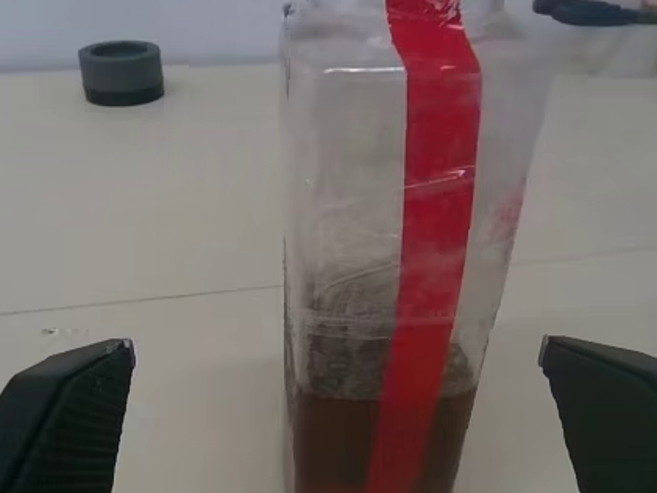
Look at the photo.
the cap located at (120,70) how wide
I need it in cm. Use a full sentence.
A gripper closing on the cap located at (120,70) needs an opening of about 5.9 centimeters.
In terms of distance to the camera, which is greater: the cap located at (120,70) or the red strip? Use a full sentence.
Of the cap located at (120,70) and the red strip, the one farther from the camera is the cap.
